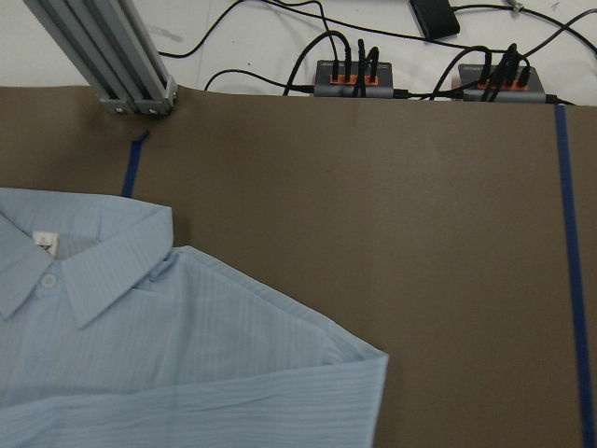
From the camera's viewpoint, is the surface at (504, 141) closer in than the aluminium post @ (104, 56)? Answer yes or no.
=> no
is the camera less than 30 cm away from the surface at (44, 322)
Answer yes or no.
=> no
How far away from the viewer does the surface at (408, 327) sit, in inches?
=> 14.0 in
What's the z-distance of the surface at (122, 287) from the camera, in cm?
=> 37.1 cm
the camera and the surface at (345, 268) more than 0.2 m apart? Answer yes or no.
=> yes
